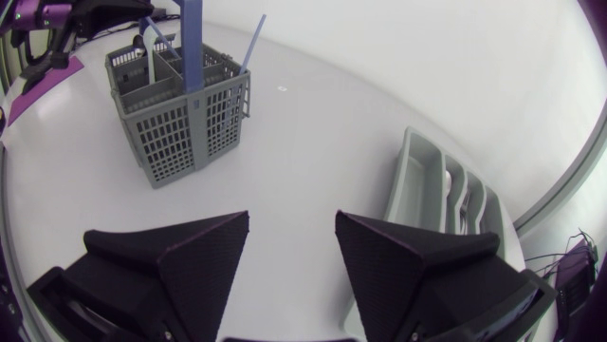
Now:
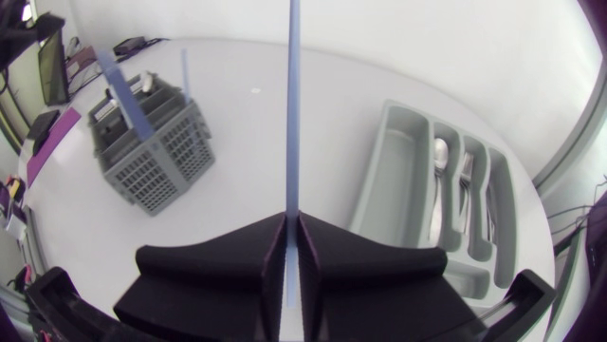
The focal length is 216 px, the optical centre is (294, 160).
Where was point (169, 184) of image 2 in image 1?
[188, 155]
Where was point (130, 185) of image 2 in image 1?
[147, 142]
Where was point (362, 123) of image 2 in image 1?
[380, 143]
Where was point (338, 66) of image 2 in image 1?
[357, 88]
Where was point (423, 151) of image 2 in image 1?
[434, 179]
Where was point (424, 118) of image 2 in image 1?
[437, 149]
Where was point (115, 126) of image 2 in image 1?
[135, 77]
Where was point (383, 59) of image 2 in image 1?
[398, 92]
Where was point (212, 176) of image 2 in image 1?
[234, 159]
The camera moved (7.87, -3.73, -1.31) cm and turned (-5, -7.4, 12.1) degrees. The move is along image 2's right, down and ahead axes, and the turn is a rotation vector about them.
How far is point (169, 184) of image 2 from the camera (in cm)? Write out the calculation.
In image 1: (188, 155)
Lens distortion: too large to triangulate
Depth ≈ 26.3 cm
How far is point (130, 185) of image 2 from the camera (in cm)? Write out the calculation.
In image 1: (147, 142)
Lens distortion: too large to triangulate
Depth ≈ 20.9 cm
